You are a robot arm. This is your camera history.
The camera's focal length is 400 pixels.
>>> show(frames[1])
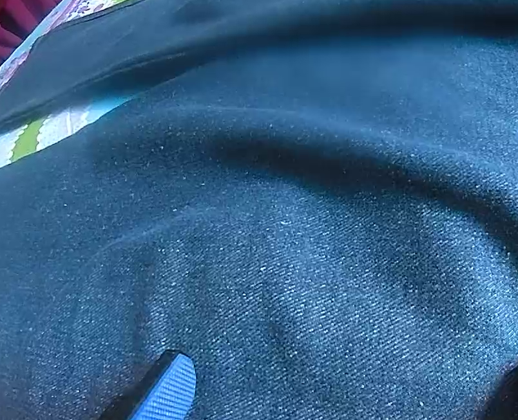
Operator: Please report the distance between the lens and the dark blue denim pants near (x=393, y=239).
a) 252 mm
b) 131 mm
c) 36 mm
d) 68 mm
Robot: b
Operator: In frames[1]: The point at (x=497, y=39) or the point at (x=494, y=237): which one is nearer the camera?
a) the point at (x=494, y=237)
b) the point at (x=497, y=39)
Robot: a
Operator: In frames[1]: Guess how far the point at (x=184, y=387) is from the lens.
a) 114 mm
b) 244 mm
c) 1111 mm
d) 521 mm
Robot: a
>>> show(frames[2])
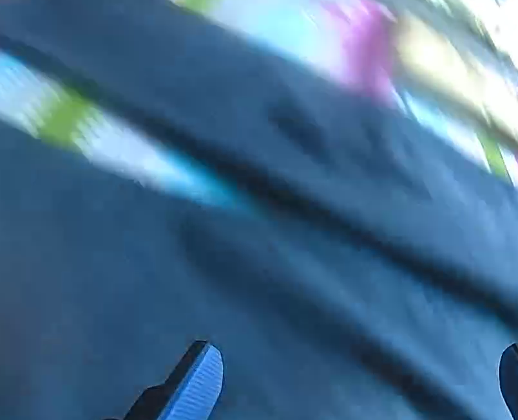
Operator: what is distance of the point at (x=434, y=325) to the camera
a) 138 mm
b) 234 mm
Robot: b
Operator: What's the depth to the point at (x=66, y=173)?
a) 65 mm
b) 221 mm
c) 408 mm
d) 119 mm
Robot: b
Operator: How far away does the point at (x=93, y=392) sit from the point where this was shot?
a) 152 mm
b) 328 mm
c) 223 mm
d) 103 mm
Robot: a
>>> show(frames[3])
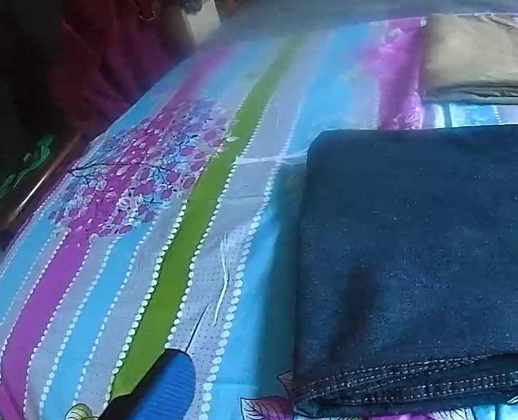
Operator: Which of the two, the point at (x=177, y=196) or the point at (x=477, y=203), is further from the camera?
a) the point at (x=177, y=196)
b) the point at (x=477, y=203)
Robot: a
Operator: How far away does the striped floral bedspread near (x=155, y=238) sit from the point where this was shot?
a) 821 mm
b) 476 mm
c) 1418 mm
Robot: b
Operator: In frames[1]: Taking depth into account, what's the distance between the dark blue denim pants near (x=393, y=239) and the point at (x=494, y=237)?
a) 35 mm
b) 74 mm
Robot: a
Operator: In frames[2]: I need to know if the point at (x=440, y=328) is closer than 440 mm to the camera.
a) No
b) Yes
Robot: b
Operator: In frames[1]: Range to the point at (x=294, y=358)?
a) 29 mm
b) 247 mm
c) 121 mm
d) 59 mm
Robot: c
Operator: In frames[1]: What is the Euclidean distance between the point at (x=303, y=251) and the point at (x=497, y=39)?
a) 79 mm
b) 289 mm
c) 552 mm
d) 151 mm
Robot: d
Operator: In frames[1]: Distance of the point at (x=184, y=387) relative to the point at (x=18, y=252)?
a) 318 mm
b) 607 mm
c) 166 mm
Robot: c
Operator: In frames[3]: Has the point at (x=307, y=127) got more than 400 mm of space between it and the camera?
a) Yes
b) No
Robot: a
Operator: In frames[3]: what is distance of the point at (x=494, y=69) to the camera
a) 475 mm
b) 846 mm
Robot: a
